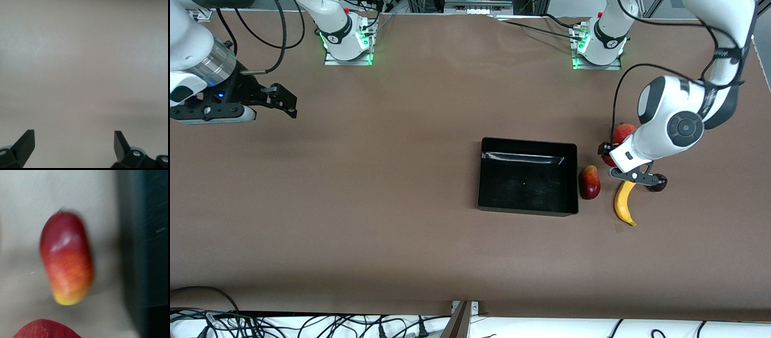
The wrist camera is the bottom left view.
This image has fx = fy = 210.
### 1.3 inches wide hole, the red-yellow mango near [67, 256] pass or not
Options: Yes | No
No

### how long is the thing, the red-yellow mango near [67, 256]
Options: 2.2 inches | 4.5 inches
4.5 inches

